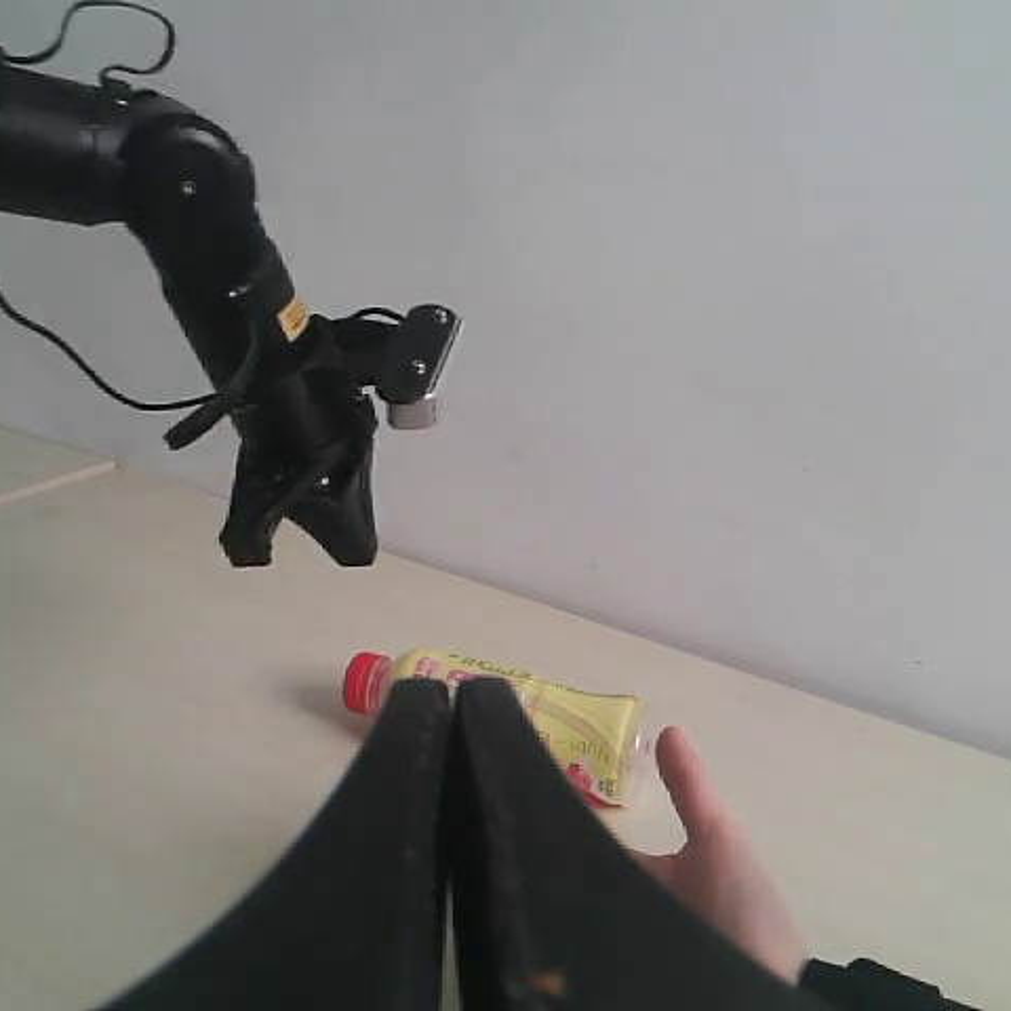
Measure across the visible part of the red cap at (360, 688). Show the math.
True size ≈ 3.9 cm
Edge pixels: (354, 710), (371, 653)
Size in pixels = √((371 − 354)² + (710 − 653)²) = 59 px
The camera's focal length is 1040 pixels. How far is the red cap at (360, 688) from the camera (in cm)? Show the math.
Distance from the camera = focal length × true size / size in pixels = 1040 × 3.9 / 59 = 68.7 cm
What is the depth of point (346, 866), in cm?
7.8
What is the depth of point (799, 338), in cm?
73.4
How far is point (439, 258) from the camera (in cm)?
87.2
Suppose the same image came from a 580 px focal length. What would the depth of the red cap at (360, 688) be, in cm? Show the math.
Distance from the camera = focal length × true size / size in pixels = 580 × 3.9 / 59 = 38.3 cm
